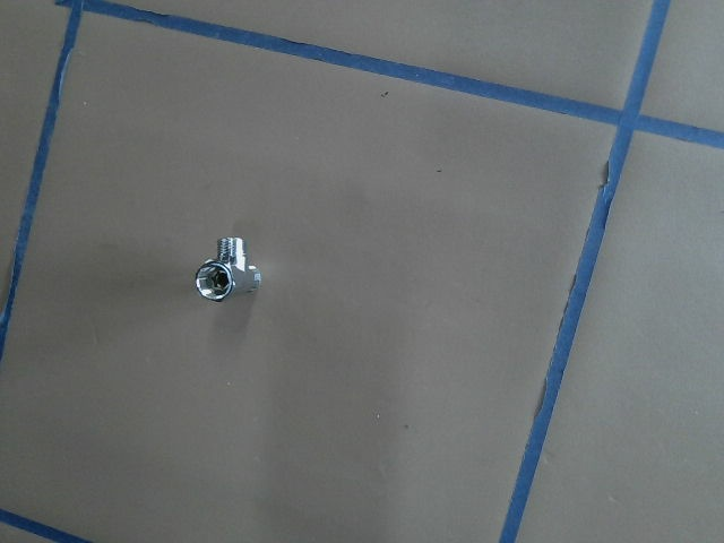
What's the 3D distance the point at (482, 40) to the point at (113, 438) (millimetres)? A rough figure will do. 391
i need the depth for the point at (183, 123)
[millimetres] A rough figure will do. 380
So is the point at (551, 83) further from the camera than 600 mm, would you say? Reply YES or NO. NO
need distance the point at (183, 123) to the point at (279, 510)
[millimetres] A rough figure will do. 289
So how far away from us is the point at (279, 510) in this picture (millimetres)? A rough figure will do. 378
How far away does the point at (352, 103) sit from the point where this was shot (millimetres)? A rough figure will do. 364
what depth is the point at (482, 40) at
[millimetres] A rough figure will do. 352
